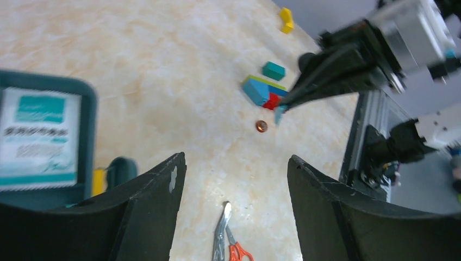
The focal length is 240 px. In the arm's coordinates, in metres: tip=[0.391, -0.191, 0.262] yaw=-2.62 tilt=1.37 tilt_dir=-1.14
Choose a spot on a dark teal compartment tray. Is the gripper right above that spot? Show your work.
Dark teal compartment tray: pixel (37, 199)
Spot straight below the gripper: (165, 213)
Error right in the image: about -0.130 m
Error up in the image: about -0.012 m, ignoring height (the point only appears above the landing spot because of the viewpoint)
Image right, in the arm's axes = (cos(yaw), sin(yaw)) = (cos(-2.62), sin(-2.62)) = (-0.867, -0.498)
Image up, in the arm's axes = (-sin(yaw), cos(yaw)) = (0.498, -0.867)
Move = error right * image right + error up * image up = -0.130 * (-0.867, -0.498) + (-0.012) * (0.498, -0.867) = (0.107, 0.075) m
Target = tip + move = (0.391, -0.191) + (0.107, 0.075) = (0.498, -0.116) m
Distance to move = sqrt(0.107^2 + 0.075^2) = 0.131 m
Lined up (within 0.02 m)? 0.131 >= 0.02, so no
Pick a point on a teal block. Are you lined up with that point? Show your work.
Teal block: pixel (273, 70)
Spot straight below the gripper: (165, 213)
Error right in the image: about 0.199 m
Error up in the image: about 0.328 m
Image right, in the arm's axes = (cos(yaw), sin(yaw)) = (cos(-2.62), sin(-2.62)) = (-0.867, -0.498)
Image up, in the arm's axes = (-sin(yaw), cos(yaw)) = (0.498, -0.867)
Move = error right * image right + error up * image up = 0.199 * (-0.867, -0.498) + 0.328 * (0.498, -0.867) = (-0.009, -0.383) m
Target = tip + move = (0.391, -0.191) + (-0.009, -0.383) = (0.382, -0.574) m
Distance to move = sqrt((-0.009)^2 + (-0.383)^2) = 0.383 m
Lined up (within 0.02 m)? 0.383 >= 0.02, so no
